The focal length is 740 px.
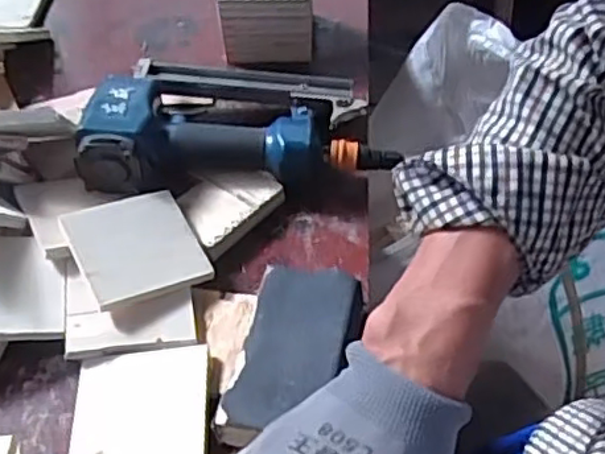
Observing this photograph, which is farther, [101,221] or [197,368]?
[101,221]

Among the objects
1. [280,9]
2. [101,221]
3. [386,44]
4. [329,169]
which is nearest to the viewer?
[101,221]

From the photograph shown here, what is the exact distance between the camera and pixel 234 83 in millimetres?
715

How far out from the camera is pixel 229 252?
1.992 ft

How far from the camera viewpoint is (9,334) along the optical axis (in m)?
0.541

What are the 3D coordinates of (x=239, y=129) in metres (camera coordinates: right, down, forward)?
(-0.053, -0.083, 0.648)

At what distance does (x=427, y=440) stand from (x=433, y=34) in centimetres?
58.0

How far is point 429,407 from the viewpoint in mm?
357

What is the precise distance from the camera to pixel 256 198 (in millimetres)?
636

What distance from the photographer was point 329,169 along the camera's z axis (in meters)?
0.655

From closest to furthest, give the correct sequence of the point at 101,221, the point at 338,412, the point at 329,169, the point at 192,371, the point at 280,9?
the point at 338,412 → the point at 192,371 → the point at 101,221 → the point at 329,169 → the point at 280,9

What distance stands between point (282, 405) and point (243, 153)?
0.246m

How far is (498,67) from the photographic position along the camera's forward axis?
80.8 cm

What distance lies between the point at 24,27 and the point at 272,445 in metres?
0.629

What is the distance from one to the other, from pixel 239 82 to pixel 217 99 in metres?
0.027

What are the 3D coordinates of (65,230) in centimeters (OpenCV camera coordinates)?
(-17.5, 0.3, 57.0)

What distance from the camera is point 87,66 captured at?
2.625 feet

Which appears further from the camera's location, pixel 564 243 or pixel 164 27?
pixel 164 27

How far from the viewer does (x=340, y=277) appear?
548 mm

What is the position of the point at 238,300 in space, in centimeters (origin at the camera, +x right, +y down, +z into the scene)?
(-4.8, 5.7, 57.5)

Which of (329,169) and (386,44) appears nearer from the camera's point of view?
(329,169)

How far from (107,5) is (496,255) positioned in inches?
24.05

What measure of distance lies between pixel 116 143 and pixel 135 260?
0.332ft
